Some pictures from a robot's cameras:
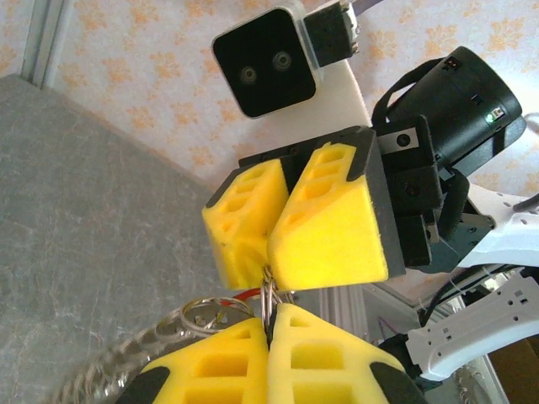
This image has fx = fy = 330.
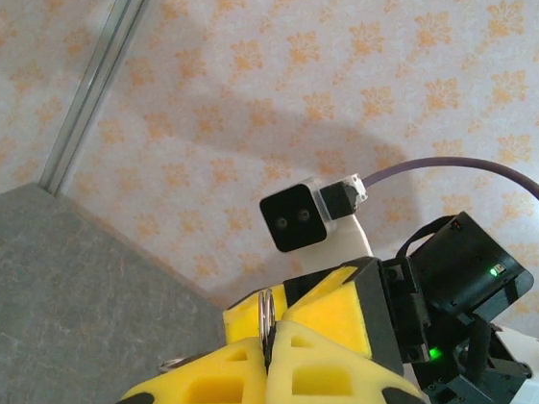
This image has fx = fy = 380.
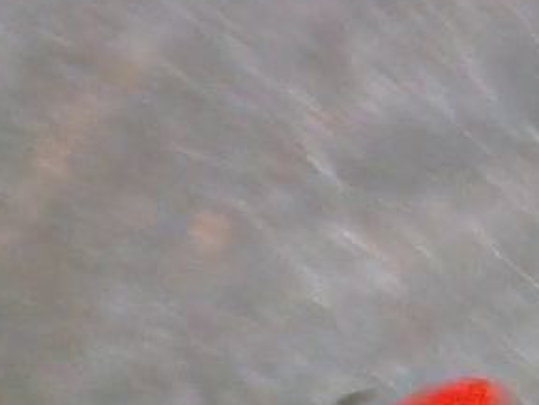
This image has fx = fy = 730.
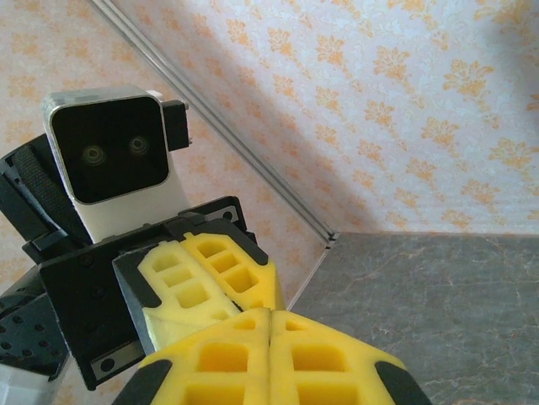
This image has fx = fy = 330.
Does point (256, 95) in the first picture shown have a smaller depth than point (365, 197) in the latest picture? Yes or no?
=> yes
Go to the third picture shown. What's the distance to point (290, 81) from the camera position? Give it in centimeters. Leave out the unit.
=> 30.3
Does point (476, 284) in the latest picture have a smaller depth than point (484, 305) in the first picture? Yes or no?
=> no
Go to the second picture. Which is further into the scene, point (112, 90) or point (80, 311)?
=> point (112, 90)
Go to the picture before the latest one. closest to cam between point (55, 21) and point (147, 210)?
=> point (147, 210)
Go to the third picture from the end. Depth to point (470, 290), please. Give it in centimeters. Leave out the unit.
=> 25.9
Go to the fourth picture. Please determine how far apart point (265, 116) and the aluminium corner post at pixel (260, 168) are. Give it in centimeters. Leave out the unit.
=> 19.1
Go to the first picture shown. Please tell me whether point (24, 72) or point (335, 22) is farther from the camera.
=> point (24, 72)
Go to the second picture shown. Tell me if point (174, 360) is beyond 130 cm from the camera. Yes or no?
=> no
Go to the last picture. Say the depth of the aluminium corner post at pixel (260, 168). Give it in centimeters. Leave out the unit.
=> 88.5
